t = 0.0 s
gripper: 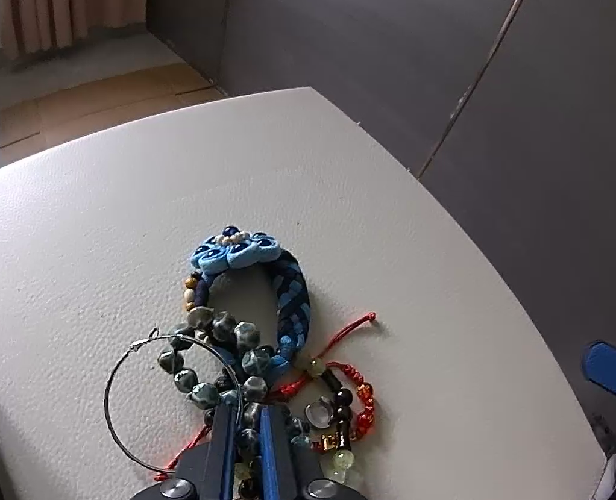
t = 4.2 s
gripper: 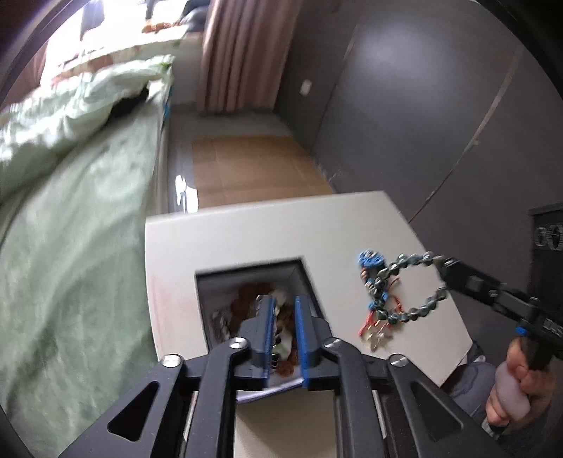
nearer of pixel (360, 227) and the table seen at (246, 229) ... table seen at (246, 229)
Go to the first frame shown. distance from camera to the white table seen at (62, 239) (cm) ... 14.7
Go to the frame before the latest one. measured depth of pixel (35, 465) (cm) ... 8.8
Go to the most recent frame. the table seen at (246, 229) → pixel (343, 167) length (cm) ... 85.1
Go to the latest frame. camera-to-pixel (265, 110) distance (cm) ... 148.0
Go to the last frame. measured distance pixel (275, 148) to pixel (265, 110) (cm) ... 58.2
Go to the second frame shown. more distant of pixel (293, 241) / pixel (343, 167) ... pixel (343, 167)
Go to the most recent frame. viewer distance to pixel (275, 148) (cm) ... 119.1
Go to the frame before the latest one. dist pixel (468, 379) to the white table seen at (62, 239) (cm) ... 20.7
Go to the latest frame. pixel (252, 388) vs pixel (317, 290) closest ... pixel (252, 388)
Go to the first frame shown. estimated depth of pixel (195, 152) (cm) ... 20.5
